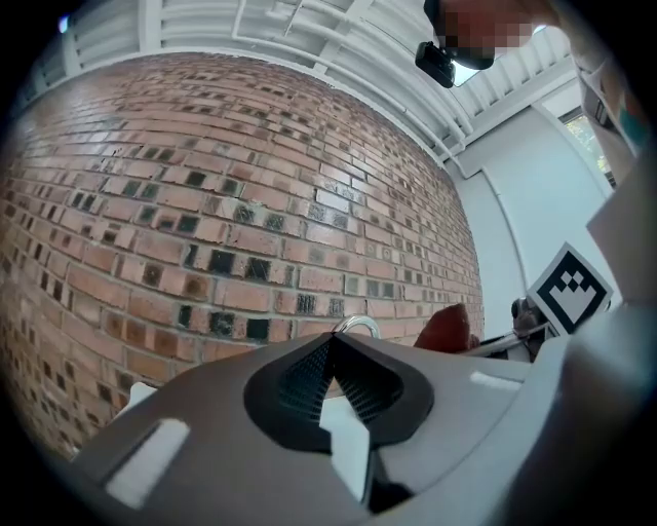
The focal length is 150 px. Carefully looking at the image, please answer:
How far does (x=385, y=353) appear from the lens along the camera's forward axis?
0.07 m

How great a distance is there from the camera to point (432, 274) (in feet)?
2.04

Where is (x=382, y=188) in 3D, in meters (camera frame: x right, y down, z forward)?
(0.220, -0.299, 0.590)

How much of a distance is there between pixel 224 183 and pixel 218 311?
29.7 cm

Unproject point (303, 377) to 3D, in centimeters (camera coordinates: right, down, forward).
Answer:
(-1.4, 6.4, 7.2)

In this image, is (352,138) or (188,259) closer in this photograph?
(188,259)

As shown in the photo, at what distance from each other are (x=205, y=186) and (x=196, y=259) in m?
0.18

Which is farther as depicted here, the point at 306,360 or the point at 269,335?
the point at 269,335

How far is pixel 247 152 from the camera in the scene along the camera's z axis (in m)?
0.36

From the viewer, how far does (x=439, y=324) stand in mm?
156

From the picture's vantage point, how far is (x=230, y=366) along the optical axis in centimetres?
6.0

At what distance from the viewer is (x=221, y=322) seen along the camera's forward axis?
0.26m

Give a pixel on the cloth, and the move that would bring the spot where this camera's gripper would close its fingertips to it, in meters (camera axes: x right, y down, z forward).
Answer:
[448, 329], offset (0.131, 0.027, 0.036)

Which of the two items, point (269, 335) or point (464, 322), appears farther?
point (269, 335)

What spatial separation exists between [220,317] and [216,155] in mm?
409

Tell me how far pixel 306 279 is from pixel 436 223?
2.737ft

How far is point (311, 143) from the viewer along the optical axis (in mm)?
475

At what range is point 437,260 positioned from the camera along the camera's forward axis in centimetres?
67.7

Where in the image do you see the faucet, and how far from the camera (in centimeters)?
(356, 320), 29.0 centimeters
